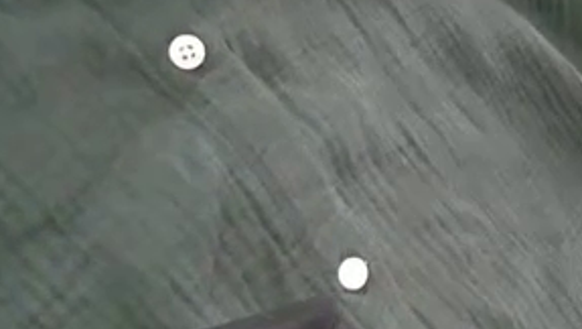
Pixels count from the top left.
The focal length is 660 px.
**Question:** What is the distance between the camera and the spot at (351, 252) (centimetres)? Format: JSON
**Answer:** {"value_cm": 24.7}

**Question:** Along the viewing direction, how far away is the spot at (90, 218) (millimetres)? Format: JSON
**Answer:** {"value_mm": 211}

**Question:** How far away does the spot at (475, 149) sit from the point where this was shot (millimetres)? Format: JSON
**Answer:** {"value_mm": 298}

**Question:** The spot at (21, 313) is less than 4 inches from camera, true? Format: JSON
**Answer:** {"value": false}

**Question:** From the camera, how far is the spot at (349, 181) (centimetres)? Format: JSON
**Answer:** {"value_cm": 26.0}

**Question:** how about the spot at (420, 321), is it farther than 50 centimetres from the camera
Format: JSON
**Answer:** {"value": false}

